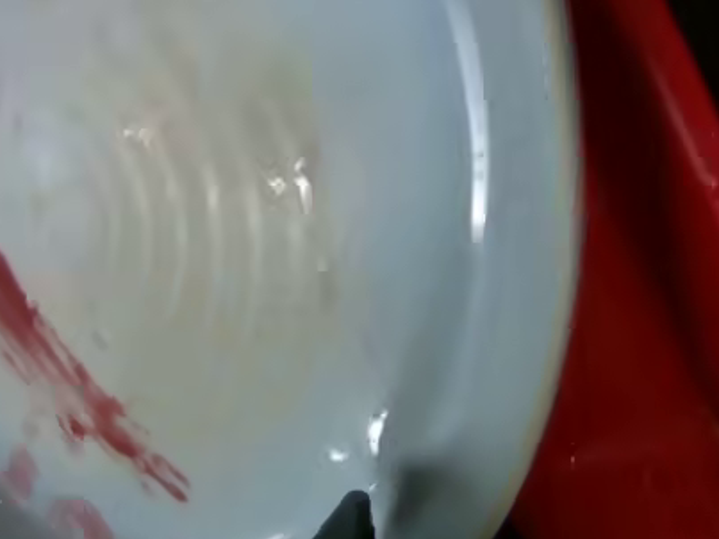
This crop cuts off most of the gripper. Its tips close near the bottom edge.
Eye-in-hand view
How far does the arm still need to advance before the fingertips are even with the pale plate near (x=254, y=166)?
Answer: 25mm
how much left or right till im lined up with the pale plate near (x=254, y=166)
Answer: 28mm left
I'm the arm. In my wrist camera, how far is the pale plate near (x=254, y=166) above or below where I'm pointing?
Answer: 52mm up
